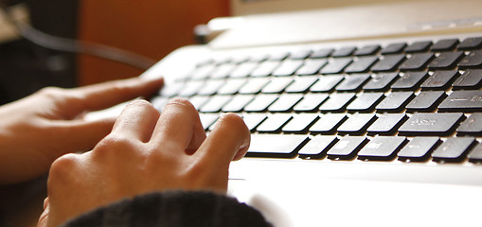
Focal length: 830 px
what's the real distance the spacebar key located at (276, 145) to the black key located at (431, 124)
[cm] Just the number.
8.8
